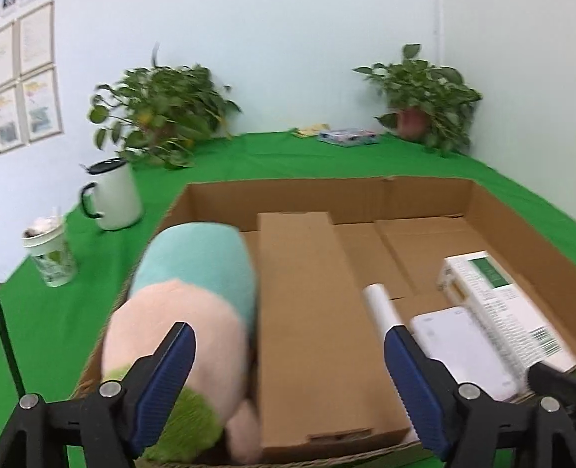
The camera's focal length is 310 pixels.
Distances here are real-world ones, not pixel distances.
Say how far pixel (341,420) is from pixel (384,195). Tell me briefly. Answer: Close to 36.3cm.
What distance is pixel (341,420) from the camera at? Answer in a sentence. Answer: I'd estimate 13.3cm.
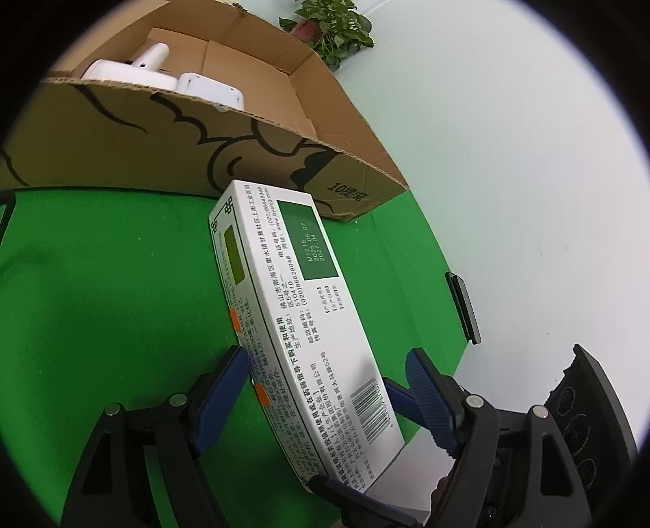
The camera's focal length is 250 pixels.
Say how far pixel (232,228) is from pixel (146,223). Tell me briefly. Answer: Close to 5.1cm.
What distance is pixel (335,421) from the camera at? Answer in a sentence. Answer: I'd estimate 10.4cm.
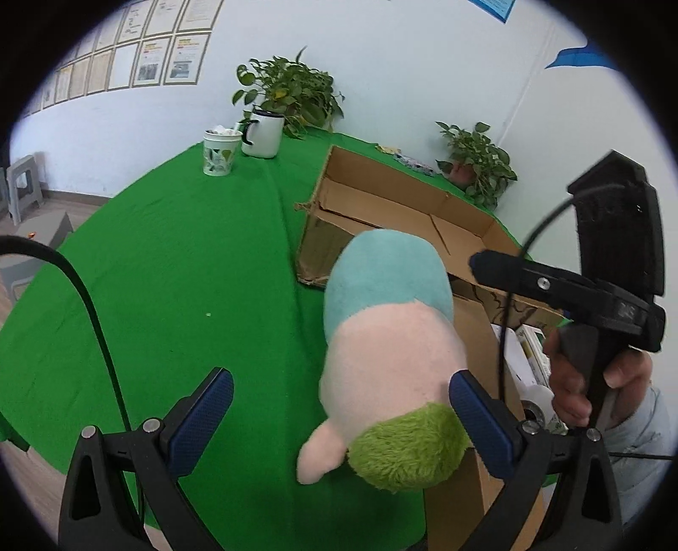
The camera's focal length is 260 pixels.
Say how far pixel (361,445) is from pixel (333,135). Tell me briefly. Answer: Close to 121.1cm.
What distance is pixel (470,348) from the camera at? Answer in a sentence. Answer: I'd estimate 20.8cm.
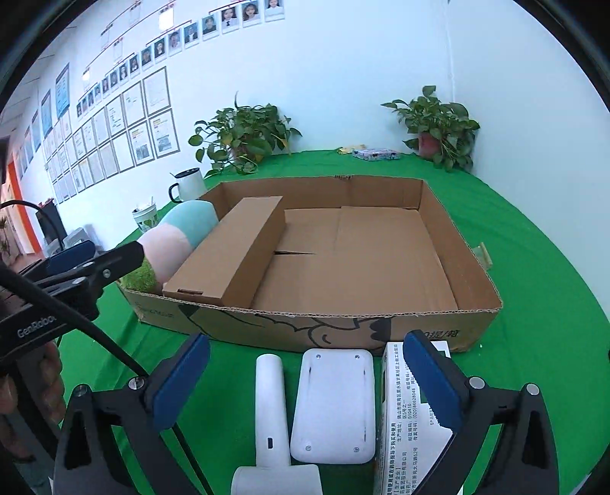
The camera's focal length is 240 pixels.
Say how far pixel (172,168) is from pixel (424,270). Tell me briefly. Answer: Close to 164.6cm.
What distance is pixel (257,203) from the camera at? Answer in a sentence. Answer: I'd estimate 39.4cm.
